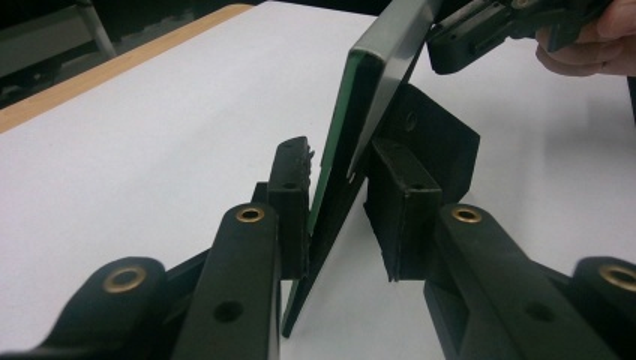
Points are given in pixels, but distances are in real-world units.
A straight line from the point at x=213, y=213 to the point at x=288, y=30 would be 0.34m long.
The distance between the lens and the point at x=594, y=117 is 0.30m.
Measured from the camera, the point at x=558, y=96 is 0.33m away.
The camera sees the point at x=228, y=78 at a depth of 0.37m.
